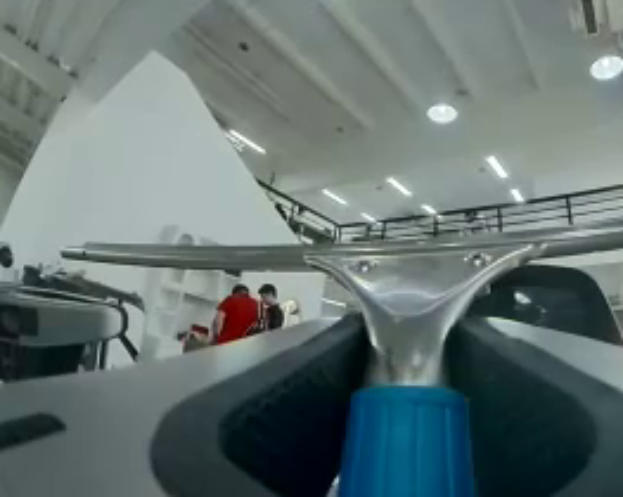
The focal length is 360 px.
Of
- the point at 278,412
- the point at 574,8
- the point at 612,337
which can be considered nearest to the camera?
the point at 278,412

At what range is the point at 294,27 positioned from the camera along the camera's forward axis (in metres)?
4.536

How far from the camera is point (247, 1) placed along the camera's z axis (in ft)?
14.017

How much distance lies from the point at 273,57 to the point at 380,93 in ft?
6.099

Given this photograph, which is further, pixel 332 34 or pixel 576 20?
pixel 332 34

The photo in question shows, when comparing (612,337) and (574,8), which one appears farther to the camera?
(574,8)

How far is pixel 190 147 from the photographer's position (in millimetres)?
4104

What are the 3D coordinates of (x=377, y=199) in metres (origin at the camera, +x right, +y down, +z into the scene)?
(1.244, -0.900, 6.749)

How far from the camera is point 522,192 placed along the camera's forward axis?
16.853ft

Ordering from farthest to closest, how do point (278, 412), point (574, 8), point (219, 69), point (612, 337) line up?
1. point (219, 69)
2. point (574, 8)
3. point (612, 337)
4. point (278, 412)

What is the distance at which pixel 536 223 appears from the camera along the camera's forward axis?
16.395ft

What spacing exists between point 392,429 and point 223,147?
4.818 meters

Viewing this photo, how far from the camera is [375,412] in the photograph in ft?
0.301

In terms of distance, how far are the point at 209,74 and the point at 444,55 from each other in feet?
12.507

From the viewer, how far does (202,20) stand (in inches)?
183.31

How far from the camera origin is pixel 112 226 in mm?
3309

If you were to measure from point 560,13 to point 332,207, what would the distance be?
539.5cm

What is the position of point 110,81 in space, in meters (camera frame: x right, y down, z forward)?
(-1.506, -1.080, 2.345)

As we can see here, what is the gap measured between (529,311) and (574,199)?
5630 mm

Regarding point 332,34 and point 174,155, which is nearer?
point 174,155

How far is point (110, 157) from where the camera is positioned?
10.416 ft

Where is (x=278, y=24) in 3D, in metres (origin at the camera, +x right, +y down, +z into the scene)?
(-0.635, -3.143, 4.574)

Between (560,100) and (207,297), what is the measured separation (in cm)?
594.1
